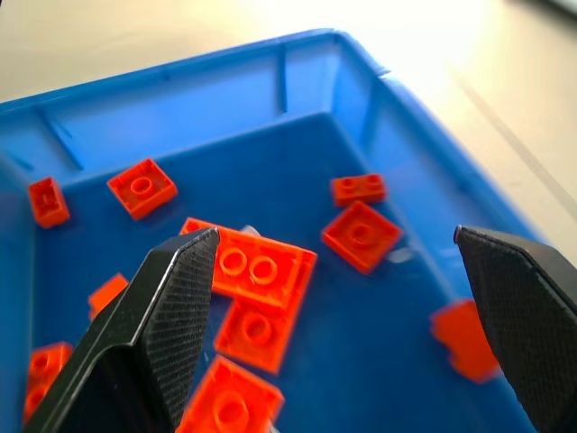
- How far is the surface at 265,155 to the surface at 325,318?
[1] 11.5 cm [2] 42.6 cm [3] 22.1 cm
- [1] 11.5 cm
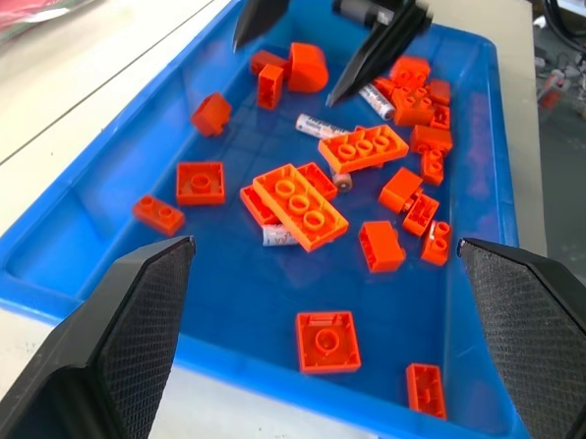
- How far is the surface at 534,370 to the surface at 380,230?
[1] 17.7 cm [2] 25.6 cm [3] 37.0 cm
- [1] 17.7 cm
